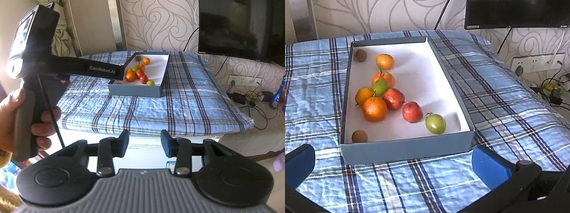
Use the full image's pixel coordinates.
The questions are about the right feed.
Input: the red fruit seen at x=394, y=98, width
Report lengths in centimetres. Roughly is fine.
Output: 3
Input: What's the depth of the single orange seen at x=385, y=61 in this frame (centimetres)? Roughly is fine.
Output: 48
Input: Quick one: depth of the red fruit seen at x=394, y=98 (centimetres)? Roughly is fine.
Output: 38
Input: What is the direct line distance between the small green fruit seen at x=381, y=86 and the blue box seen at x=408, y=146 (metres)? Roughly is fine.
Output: 0.13
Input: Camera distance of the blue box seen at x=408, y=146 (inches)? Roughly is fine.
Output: 12
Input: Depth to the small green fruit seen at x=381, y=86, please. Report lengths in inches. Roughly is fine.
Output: 15
